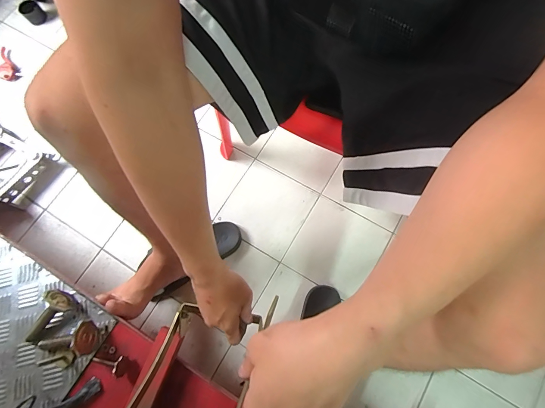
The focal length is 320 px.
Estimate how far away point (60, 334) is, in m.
0.519
